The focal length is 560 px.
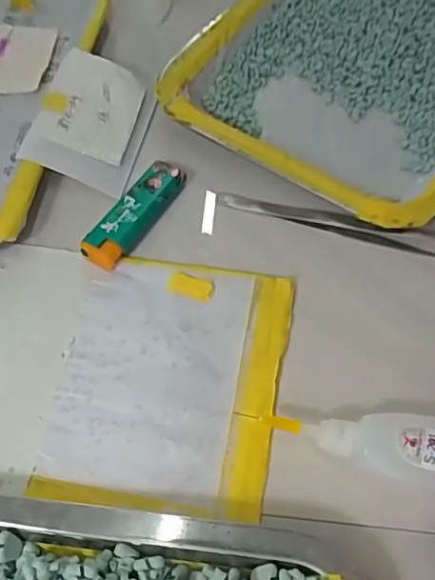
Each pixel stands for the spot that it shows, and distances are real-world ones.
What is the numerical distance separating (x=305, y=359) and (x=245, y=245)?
78 millimetres

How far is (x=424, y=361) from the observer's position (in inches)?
11.70

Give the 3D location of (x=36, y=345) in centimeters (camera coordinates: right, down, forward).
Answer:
(-9.5, 3.0, 28.7)

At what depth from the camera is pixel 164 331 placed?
0.29 m

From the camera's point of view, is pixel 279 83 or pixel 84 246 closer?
pixel 84 246

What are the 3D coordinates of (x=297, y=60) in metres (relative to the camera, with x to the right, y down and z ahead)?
(0.050, -0.146, 0.415)

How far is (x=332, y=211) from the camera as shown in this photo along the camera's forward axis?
0.34m

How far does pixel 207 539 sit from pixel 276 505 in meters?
0.04

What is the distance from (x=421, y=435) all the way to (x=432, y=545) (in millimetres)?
49

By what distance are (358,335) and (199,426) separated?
10.0cm

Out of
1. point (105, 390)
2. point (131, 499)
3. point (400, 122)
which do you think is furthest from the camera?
point (400, 122)

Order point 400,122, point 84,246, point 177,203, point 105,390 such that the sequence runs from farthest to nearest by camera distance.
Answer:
point 400,122
point 177,203
point 84,246
point 105,390

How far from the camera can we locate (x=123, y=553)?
8.44 inches

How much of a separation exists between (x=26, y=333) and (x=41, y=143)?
0.388 feet

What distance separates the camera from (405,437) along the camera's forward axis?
248 millimetres

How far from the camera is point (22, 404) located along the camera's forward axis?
267 millimetres

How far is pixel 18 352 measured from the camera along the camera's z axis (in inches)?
11.17

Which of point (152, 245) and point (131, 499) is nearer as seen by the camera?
point (131, 499)

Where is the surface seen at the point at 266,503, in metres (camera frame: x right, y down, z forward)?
(0.022, 0.098, 0.248)

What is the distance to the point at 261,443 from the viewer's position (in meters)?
0.26

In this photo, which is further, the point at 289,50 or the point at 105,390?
the point at 289,50

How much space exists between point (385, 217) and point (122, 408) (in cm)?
17.3

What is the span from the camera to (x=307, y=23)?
429mm
